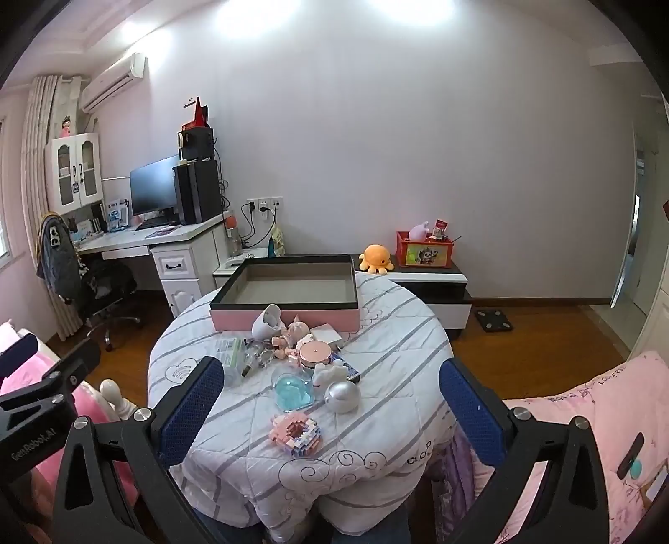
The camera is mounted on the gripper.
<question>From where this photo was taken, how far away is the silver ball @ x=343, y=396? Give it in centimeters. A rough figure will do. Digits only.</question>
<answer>30</answer>
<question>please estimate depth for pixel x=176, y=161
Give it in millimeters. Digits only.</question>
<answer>1337</answer>
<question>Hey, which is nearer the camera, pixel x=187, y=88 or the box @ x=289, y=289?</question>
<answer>box @ x=289, y=289</answer>
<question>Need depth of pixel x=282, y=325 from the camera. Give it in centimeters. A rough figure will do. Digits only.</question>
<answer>44</answer>
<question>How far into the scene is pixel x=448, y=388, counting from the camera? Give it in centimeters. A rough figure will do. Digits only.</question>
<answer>10</answer>
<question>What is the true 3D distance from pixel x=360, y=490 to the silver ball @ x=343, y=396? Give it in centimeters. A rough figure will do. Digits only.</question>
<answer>15</answer>
